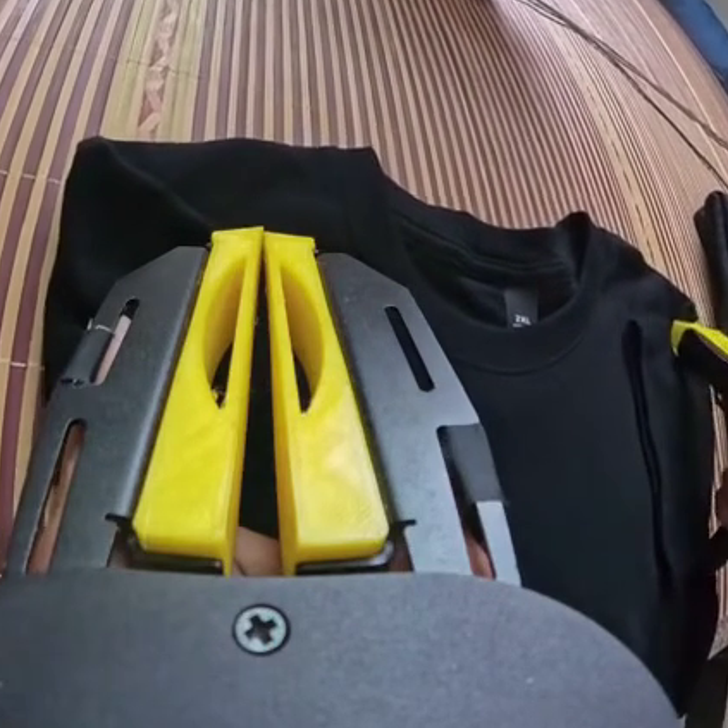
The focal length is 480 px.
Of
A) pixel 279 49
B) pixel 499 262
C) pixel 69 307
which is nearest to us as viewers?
pixel 69 307

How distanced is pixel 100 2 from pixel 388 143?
20.8 centimetres

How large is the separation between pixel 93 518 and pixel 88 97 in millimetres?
228

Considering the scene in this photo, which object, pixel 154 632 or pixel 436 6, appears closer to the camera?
pixel 154 632

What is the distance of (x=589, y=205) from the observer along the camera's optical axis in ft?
1.390

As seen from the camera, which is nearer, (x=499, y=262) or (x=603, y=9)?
(x=499, y=262)

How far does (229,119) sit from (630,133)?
550 millimetres

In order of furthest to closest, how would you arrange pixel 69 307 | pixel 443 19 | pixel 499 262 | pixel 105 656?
pixel 443 19
pixel 499 262
pixel 69 307
pixel 105 656

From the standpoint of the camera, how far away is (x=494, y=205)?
0.344 metres

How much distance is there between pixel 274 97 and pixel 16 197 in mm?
163

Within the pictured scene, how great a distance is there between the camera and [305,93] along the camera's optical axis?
0.897 feet

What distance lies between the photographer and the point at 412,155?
310mm

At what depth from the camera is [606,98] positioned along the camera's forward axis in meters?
0.542

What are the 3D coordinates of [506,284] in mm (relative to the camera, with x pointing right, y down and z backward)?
(100, -52, -331)

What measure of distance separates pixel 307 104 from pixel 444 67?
0.555 feet

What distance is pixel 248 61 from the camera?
0.836 feet

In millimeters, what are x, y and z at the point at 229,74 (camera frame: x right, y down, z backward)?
(-76, -169, -245)

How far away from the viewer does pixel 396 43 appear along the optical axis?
339mm

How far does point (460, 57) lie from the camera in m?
0.388

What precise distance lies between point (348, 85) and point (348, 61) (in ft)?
0.085

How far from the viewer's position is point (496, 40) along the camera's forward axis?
17.38 inches

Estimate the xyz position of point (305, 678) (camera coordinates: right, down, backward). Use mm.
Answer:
(-5, 36, -50)

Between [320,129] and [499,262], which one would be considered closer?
[320,129]
